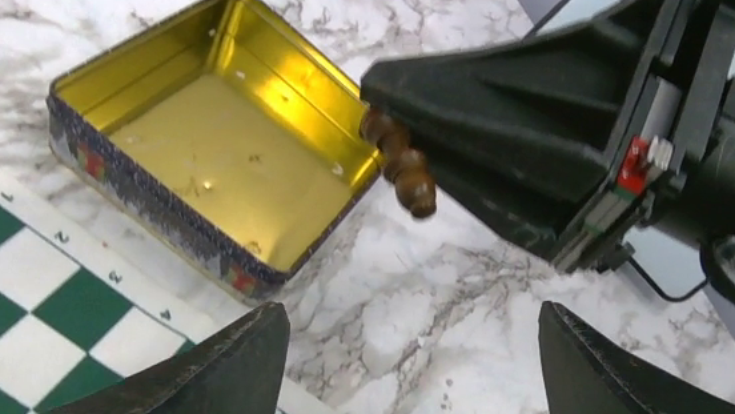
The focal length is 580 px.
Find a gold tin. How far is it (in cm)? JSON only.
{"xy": [204, 119], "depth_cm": 41.4}
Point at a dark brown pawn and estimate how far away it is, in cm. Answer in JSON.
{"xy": [404, 169], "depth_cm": 17.6}
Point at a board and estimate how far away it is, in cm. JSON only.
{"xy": [20, 318], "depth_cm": 30.7}
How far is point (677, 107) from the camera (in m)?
0.182
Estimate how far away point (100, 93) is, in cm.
36.4
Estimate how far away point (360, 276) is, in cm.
43.2
